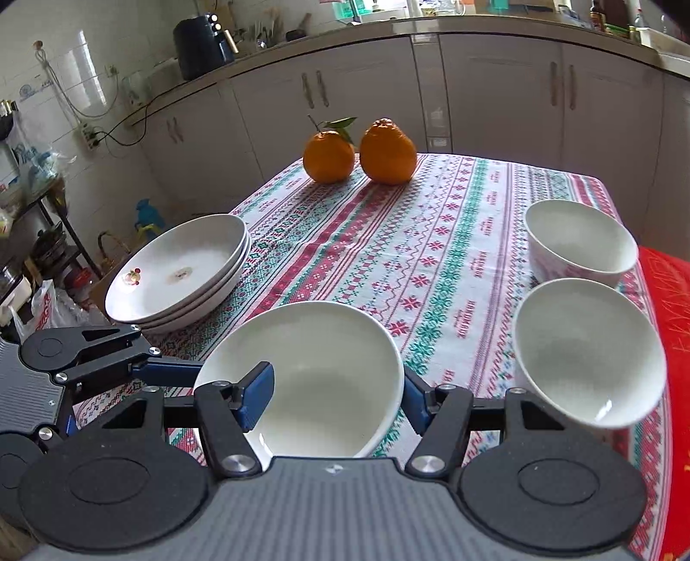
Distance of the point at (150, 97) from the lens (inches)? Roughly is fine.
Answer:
52 in
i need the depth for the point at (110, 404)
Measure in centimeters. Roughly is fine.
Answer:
24 cm
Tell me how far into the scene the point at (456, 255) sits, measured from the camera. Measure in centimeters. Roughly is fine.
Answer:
29 cm
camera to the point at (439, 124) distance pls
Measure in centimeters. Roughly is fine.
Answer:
90 cm
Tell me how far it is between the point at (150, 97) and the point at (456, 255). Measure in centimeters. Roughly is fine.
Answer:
186 cm
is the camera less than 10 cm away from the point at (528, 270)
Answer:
no
